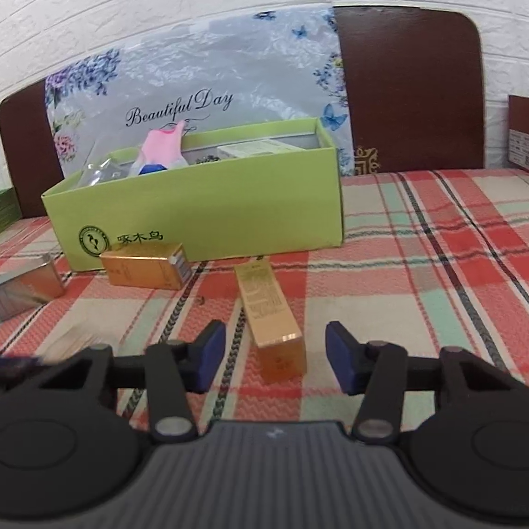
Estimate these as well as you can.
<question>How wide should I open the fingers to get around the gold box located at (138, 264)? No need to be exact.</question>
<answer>37 millimeters</answer>
